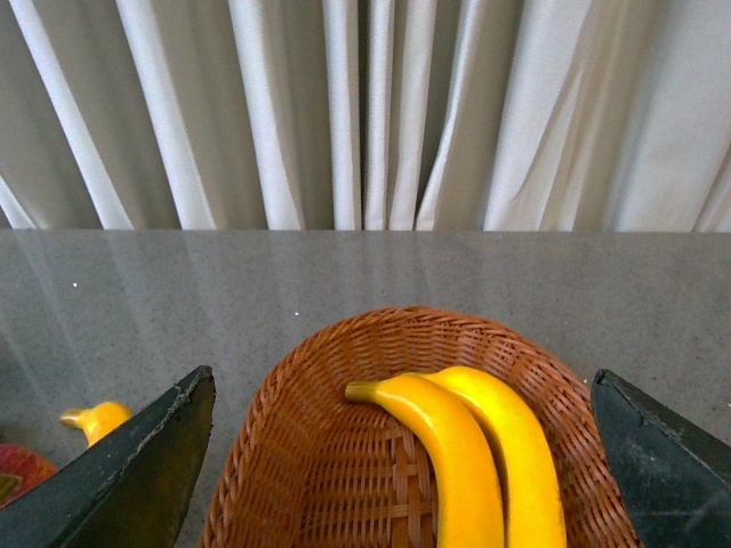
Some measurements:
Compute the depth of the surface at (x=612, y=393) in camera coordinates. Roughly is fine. About 9 centimetres
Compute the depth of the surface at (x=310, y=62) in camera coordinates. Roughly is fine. About 56 centimetres
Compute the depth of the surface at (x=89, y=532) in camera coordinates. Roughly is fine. About 6 centimetres
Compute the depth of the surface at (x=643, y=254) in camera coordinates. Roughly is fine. About 59 centimetres
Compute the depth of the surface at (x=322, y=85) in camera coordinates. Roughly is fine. About 58 centimetres
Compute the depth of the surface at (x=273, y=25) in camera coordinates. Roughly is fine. About 52 centimetres
